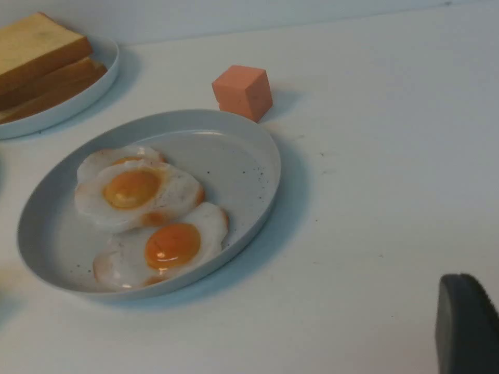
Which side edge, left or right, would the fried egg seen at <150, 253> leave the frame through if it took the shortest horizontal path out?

left

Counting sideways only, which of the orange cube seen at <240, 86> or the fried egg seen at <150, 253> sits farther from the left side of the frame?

the orange cube

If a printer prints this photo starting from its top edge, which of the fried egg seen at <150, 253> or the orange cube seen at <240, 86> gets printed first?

the orange cube

